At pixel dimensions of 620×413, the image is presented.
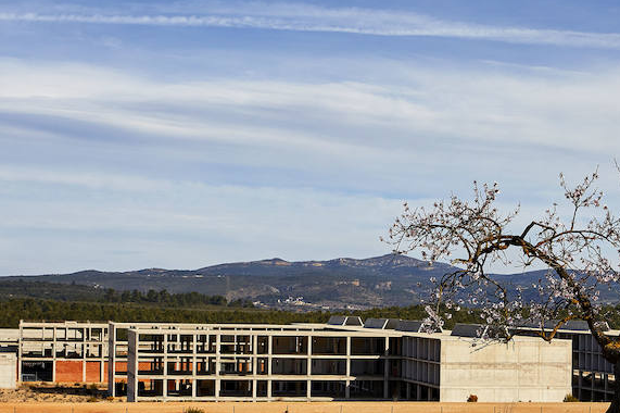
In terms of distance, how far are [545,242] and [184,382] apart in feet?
226

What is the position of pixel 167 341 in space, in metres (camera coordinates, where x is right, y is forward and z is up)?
(-11.21, 75.95, -10.76)

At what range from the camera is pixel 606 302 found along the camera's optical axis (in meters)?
13.2

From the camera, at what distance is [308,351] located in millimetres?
77495

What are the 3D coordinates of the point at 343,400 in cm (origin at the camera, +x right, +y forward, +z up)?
(266, 7507, -1529)

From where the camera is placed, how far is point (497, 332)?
13.8 metres

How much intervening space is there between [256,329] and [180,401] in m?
10.9

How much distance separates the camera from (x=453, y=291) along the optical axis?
13068 millimetres

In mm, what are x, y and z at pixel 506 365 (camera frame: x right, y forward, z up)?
(14470, 70370, -11763)

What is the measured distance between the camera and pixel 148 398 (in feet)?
246

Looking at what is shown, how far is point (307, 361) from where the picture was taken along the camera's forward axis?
78969 mm

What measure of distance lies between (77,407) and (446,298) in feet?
160

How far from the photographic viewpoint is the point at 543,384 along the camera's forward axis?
70.6 meters

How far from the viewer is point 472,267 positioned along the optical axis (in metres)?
12.8

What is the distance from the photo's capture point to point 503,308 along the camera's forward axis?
13.4 meters
